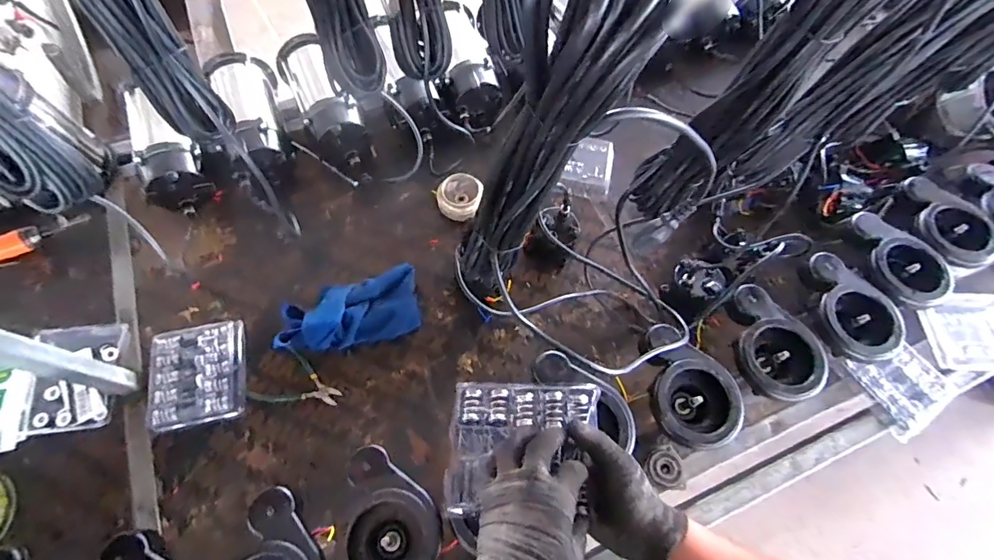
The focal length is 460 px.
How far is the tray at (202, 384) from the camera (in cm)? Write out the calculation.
Edge pixels: (195, 326), (195, 426)
True size: about 16.9 cm
Size in pixels = 426 - 326 = 100 px
Depth = focal length * true size / size in pixels = 460 * 16.9 / 100 = 77.7 cm
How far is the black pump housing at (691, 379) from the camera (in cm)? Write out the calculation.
Edge pixels: (675, 327), (675, 442)
True size: about 16.1 cm
Size in pixels = 442 - 327 = 115 px
Depth = focal length * true size / size in pixels = 460 * 16.1 / 115 = 64.4 cm
